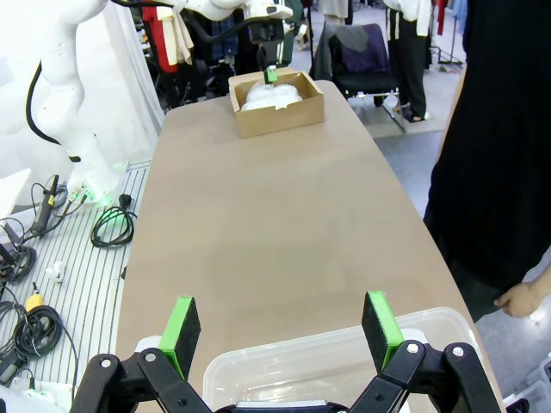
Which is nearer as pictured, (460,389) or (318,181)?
(460,389)

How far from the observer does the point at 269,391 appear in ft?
1.308

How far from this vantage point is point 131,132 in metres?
1.906

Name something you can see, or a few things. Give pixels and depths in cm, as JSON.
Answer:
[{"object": "bin", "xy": [344, 353], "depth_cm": 37.4}, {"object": "cardboard box", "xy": [281, 120], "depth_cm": 82.3}]

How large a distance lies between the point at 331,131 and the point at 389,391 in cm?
80.0

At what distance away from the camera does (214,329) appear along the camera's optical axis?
1.553 ft

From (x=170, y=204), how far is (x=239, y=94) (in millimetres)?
441

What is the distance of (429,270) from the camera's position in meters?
0.495

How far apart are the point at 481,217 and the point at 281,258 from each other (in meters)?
0.415

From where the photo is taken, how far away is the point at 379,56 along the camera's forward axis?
2.240 m

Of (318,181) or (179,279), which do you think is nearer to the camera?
(179,279)

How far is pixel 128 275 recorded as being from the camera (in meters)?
0.568

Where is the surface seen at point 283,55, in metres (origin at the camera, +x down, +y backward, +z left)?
(-0.919, -1.681, -0.048)

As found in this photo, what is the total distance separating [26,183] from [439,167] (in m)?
1.421

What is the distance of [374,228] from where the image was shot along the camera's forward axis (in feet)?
1.884

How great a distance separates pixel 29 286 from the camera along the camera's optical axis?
0.732 meters

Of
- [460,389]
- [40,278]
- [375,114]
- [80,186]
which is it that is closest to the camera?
[460,389]

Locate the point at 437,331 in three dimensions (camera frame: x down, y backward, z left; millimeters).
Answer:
(157, -355, -214)
